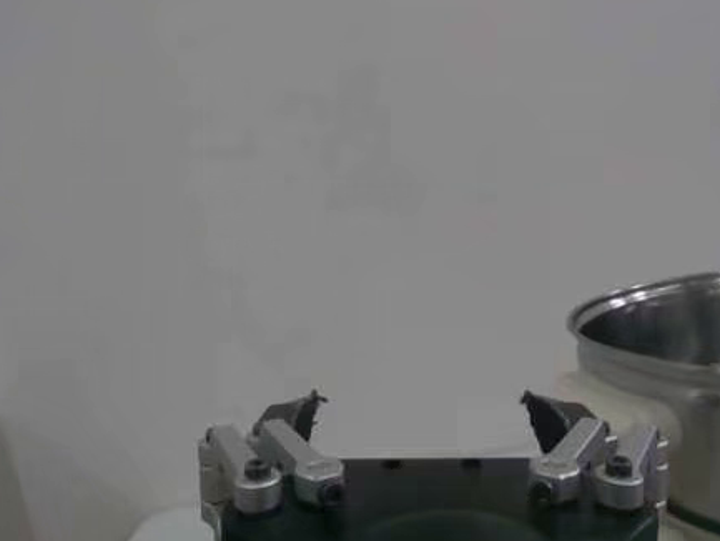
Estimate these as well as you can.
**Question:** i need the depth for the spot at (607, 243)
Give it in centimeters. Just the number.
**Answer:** 64.4

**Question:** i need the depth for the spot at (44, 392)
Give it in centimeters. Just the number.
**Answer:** 66.3

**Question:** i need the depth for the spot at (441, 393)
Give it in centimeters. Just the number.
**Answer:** 66.8

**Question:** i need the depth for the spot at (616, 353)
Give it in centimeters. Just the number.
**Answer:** 26.4

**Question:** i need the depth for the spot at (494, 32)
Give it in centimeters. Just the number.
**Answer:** 61.7

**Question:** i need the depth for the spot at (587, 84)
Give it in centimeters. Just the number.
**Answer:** 62.2

